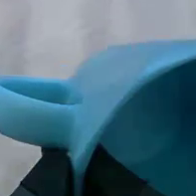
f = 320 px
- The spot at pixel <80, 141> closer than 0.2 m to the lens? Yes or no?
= yes
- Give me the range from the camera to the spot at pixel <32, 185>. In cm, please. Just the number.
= 7.2
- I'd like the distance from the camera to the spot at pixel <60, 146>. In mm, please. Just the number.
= 100
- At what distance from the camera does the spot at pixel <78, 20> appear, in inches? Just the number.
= 11.1
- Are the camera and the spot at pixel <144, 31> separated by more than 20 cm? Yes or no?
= yes
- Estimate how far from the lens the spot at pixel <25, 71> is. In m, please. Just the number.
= 0.255
